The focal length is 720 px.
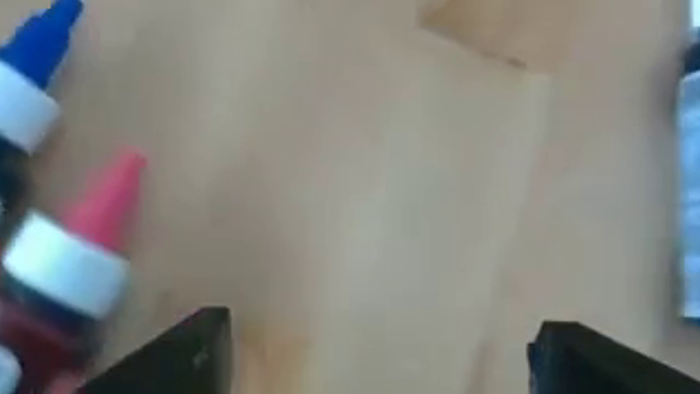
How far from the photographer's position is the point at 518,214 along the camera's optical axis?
0.199 metres

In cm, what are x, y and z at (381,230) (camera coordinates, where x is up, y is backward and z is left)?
(-0.9, -19.5, -0.8)

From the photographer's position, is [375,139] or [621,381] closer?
[621,381]

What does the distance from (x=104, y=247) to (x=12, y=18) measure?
3.00 inches

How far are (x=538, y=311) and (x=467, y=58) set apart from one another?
2.89 inches

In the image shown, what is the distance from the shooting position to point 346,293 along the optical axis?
192mm

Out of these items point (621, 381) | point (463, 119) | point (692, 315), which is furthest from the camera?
point (463, 119)

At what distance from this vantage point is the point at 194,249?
189 mm

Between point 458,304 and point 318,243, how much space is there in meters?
0.042

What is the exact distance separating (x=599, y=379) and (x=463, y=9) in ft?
0.469

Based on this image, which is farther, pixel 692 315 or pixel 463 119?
pixel 463 119

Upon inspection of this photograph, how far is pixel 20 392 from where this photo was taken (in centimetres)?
15.1

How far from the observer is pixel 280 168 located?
19.5cm

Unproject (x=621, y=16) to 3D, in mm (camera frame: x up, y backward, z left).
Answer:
(52, -211, -79)

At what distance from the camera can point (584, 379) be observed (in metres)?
0.089

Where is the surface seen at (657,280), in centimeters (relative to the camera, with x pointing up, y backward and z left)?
(-2.3, -20.0, -8.5)

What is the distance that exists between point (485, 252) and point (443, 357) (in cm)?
3.1

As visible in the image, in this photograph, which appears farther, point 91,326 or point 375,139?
point 375,139

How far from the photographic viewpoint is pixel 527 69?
0.676 ft

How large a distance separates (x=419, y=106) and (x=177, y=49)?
6.9 centimetres

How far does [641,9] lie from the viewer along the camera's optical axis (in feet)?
0.695

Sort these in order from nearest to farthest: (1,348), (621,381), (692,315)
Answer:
1. (621,381)
2. (1,348)
3. (692,315)

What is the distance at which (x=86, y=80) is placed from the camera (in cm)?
19.3
